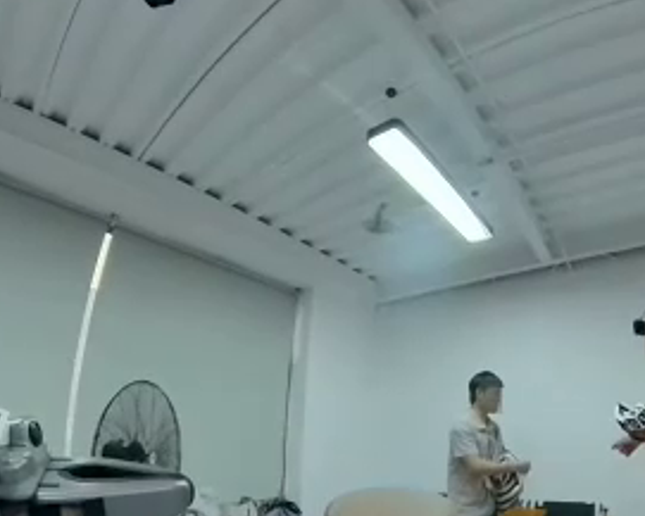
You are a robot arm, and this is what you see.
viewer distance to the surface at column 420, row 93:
193 centimeters
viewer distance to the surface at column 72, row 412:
211 centimeters
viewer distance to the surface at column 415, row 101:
198 centimeters
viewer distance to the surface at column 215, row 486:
251 centimeters
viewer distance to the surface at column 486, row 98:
186 centimeters
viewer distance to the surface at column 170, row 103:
216 centimeters
